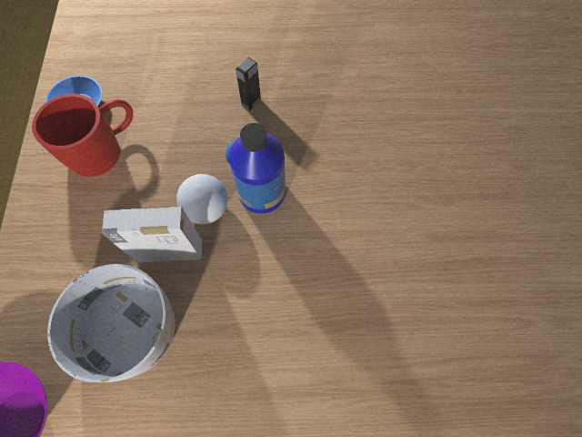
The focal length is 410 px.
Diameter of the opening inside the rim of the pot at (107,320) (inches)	4.8 in
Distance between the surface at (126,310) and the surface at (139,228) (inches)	5.4 in
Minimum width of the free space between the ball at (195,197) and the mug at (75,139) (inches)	4.8 in
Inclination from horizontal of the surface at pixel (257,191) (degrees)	90°
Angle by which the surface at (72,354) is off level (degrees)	84°
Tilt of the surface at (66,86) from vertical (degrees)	48°
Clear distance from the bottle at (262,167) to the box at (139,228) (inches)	3.0 in
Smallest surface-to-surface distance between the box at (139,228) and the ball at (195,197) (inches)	0.5 in
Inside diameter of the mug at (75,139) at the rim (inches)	3.0 in
